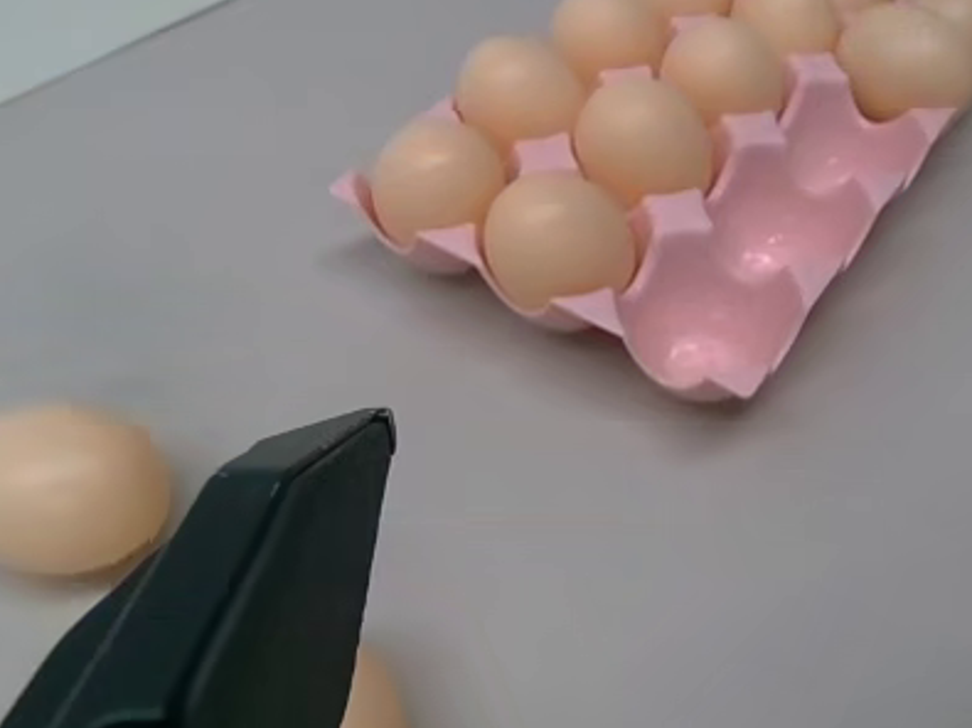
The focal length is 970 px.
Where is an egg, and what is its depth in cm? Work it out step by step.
Location: (45, 490)
Edges: (50, 407), (50, 574)
Size in the image = 574 - 407 = 167 px
Actual size: about 3.5 cm
Depth = focal length * actual size / size in the image = 970 * 3.5 / 167 = 20.3 cm
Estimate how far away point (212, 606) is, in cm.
6.4
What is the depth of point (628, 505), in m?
0.237
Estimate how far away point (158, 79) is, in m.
0.349
